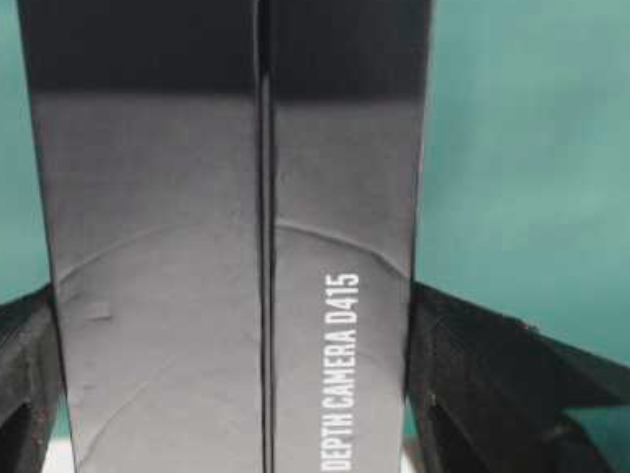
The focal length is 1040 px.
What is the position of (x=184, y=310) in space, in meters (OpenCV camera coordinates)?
(-0.020, 0.011, 0.159)

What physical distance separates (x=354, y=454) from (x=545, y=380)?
59mm

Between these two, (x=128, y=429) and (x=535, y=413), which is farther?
(x=128, y=429)

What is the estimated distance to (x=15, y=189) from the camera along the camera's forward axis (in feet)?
1.48

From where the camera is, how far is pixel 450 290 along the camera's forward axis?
508 millimetres

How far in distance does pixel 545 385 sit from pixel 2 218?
0.38 m

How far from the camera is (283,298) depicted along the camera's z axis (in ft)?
0.52

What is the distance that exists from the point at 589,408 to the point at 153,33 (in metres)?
0.07

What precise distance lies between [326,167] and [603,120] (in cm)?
34.6

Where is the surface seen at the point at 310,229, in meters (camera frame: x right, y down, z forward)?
(-0.001, -0.001, 0.155)

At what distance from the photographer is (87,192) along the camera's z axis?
0.15 m

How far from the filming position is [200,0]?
0.461 feet

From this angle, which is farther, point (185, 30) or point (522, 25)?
point (522, 25)

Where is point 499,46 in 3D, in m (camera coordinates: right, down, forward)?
(0.077, -0.079, 0.447)

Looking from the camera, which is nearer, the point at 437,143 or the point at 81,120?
the point at 81,120

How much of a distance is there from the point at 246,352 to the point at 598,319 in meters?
0.40

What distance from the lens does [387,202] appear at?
6.08 inches

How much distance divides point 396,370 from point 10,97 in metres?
0.31

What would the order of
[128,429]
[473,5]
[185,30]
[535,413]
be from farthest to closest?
[473,5] → [128,429] → [185,30] → [535,413]

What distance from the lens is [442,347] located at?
0.492 ft

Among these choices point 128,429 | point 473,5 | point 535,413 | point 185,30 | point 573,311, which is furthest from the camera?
point 573,311

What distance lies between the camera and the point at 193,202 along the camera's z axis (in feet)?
0.50

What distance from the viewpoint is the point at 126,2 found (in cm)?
14.0
